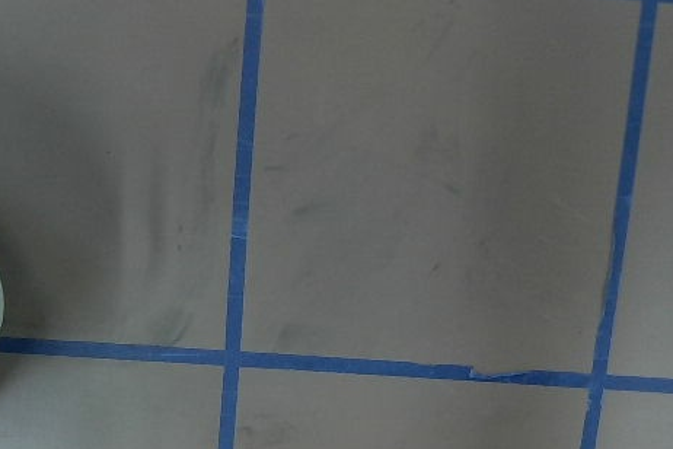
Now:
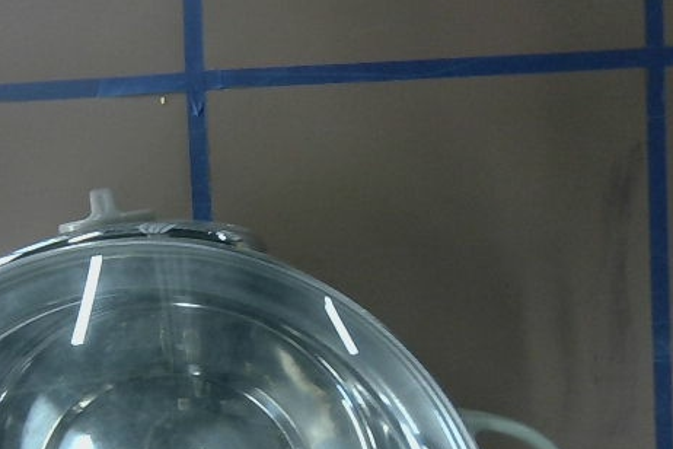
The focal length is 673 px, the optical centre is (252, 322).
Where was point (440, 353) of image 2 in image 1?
[43, 205]
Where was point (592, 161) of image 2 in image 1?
[192, 48]
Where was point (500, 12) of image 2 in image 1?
out of view
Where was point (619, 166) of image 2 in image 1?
[216, 57]
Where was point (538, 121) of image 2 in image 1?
[146, 5]
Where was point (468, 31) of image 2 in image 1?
out of view
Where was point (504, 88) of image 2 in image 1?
out of view
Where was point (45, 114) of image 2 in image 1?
out of view
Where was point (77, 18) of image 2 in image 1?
out of view
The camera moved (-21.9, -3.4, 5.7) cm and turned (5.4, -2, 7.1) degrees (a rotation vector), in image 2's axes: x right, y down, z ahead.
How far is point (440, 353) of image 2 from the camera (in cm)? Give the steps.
In image 1: (43, 205)
Lens distortion: small
Without the rotation = (43, 205) rotated by (-5.4, 2, -7.1) degrees = (62, 295)
Disparity in x = 62 - 440 = -378 px
Pixels from centre = 62 - 252 = -190 px
Depth = (focal length * move right - pixels from centre * move ahead) / disparity = (673 * (-21.9) - (-190) * 5.7) / (-378) = (-14738.7 - (-1083)) / (-378) = -13655.7 / (-378) = 36.1 cm
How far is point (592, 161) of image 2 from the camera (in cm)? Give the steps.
In image 1: (192, 48)
Lens distortion: small
Without the rotation = (192, 48) rotated by (-5.4, 2, -7.1) degrees = (189, 128)
Disparity in x = 189 - 592 = -403 px
Pixels from centre = 189 - 252 = -63 px
Depth = (focal length * move right - pixels from centre * move ahead) / disparity = (673 * (-21.9) - (-63) * 5.7) / (-403) = (-14738.7 - (-359.1)) / (-403) = -14379.6 / (-403) = 35.7 cm
